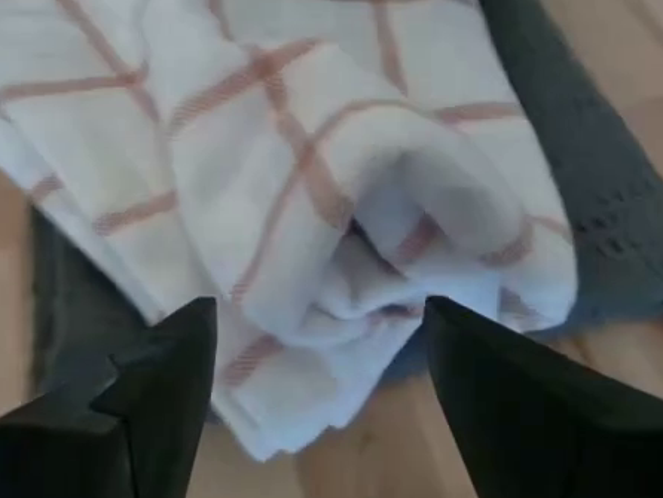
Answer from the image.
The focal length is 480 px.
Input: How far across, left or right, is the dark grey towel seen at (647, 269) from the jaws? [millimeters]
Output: right by 111
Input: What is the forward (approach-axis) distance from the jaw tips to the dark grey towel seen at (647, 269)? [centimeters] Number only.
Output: 5.1
